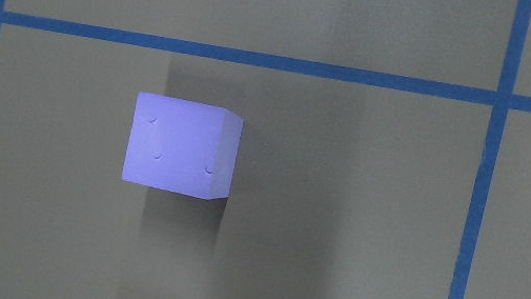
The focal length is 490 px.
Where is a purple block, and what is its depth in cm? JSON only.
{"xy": [182, 147], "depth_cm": 31.5}
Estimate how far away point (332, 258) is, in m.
0.36
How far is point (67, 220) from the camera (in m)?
0.40
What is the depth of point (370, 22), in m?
0.35
